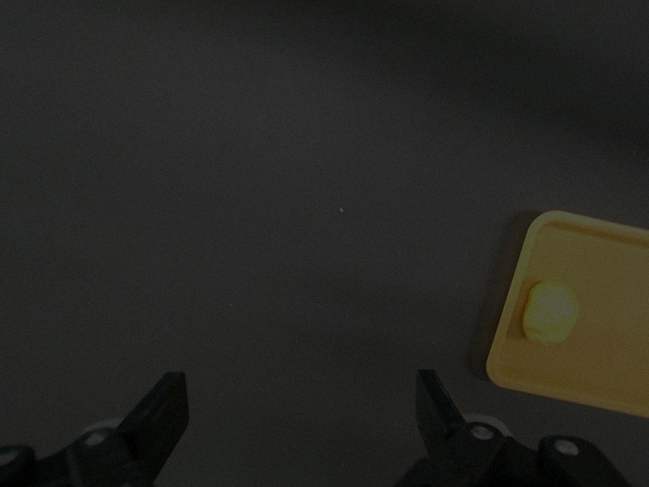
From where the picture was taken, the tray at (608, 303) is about 56.9cm away.
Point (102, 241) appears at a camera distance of 56.9cm.
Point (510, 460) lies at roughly 10.0cm from the camera.
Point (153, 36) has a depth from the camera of 52.0cm.
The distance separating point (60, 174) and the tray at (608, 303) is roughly 81.2cm.
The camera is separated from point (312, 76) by 52.7cm.
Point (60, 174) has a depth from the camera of 55.3cm.
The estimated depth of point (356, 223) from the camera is 56.1cm.
